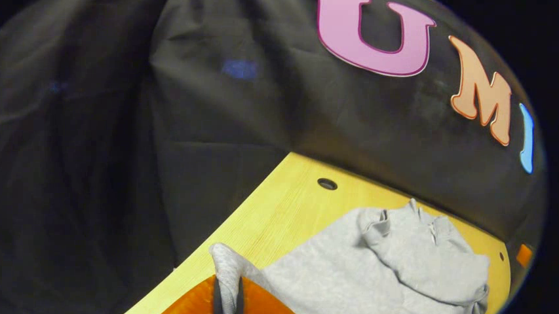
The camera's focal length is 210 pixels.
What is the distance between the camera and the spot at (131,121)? 456 mm
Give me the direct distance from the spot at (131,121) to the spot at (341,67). 566 mm
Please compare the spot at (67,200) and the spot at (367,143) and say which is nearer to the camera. The spot at (67,200)
